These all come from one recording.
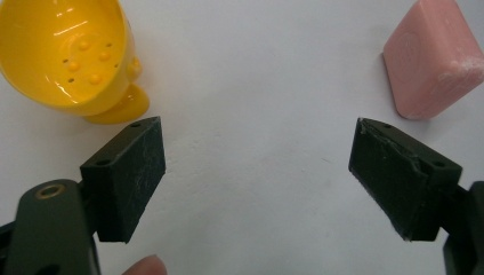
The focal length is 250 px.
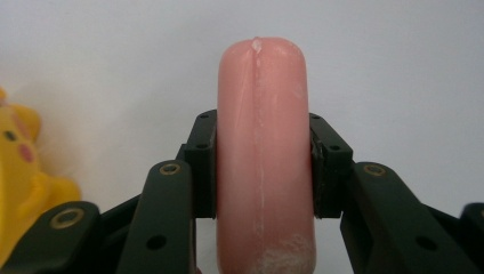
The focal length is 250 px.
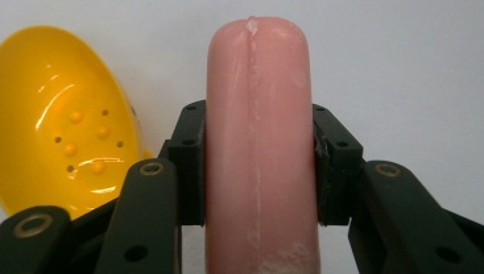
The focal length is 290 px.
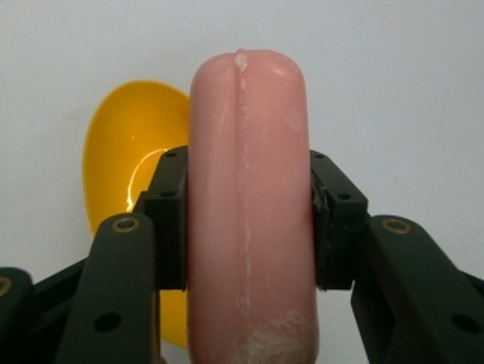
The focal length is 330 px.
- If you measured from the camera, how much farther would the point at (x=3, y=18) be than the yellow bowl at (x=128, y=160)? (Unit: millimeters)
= 54
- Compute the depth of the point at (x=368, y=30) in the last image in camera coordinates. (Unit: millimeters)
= 254
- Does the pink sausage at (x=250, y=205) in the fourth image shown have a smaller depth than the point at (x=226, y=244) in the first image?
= Yes.
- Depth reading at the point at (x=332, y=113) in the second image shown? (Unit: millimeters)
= 173
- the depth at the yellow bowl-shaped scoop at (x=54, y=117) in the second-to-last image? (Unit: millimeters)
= 170
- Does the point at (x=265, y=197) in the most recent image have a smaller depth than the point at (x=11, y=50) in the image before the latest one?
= Yes.
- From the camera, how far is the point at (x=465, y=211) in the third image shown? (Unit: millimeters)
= 186
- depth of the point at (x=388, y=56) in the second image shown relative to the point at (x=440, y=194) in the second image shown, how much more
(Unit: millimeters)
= 25
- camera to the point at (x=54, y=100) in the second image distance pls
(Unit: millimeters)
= 173
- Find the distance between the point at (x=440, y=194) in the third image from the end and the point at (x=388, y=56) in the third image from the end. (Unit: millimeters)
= 103
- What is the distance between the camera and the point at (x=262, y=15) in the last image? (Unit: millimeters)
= 249
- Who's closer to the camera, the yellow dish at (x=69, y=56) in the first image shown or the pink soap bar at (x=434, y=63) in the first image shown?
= pink soap bar
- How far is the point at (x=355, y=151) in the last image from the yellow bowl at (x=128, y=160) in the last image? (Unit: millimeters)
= 144
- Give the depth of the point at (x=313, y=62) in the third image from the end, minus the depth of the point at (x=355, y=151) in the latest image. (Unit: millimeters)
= -38
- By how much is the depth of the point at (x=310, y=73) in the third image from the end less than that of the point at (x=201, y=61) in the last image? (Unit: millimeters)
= 50
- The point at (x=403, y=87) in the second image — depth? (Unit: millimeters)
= 179
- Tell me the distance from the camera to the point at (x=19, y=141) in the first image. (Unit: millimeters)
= 166
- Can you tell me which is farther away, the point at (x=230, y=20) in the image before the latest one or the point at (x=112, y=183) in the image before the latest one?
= point at (x=230, y=20) in the image before the latest one
